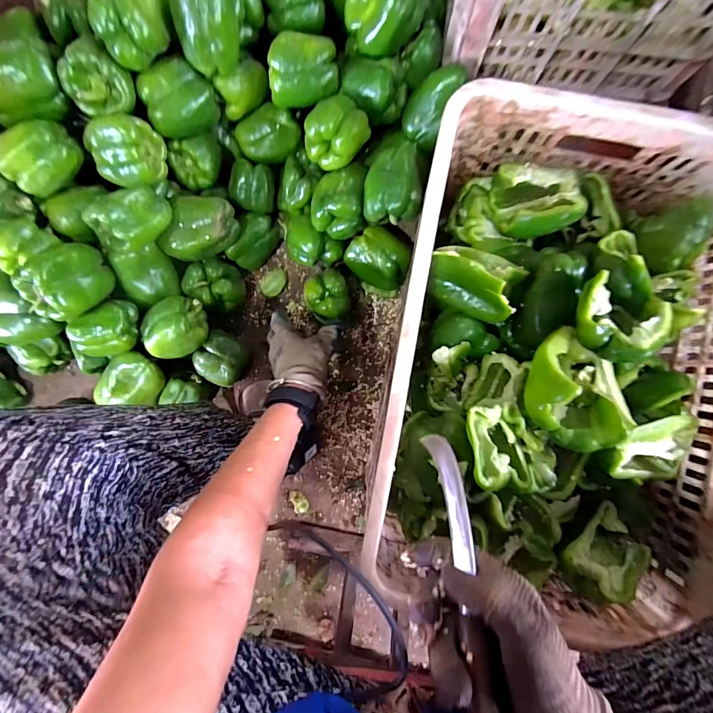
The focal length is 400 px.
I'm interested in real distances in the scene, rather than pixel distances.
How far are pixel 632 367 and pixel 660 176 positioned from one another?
22.3 cm

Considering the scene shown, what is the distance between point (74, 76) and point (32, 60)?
4.7cm

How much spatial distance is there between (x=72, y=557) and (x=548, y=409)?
39.7 cm

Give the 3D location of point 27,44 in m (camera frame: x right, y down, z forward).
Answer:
(-0.400, -0.380, 0.485)

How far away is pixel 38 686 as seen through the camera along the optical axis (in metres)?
0.251

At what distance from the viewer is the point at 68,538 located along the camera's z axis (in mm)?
281

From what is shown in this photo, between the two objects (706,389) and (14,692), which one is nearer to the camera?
(14,692)

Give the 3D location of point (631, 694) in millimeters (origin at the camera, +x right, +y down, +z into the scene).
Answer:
(199, 245, 289)

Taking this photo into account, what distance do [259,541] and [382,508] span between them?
12.2 centimetres

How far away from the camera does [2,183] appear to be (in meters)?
0.521

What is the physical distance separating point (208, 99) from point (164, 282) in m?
0.264

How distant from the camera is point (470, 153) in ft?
1.611

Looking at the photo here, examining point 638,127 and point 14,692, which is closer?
point 14,692

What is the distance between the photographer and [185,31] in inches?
19.01

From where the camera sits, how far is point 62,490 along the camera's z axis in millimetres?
299

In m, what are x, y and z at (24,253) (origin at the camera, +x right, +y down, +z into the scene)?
(-0.434, -0.134, 0.523)

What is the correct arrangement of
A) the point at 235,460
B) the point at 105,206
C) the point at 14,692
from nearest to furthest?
1. the point at 14,692
2. the point at 235,460
3. the point at 105,206

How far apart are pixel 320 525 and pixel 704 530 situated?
50.5cm

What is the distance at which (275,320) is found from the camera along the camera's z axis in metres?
0.543

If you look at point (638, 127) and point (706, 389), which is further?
point (706, 389)

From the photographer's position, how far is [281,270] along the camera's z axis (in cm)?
68.0

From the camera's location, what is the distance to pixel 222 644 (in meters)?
0.232

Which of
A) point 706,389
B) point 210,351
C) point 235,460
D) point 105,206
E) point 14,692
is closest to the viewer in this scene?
point 14,692
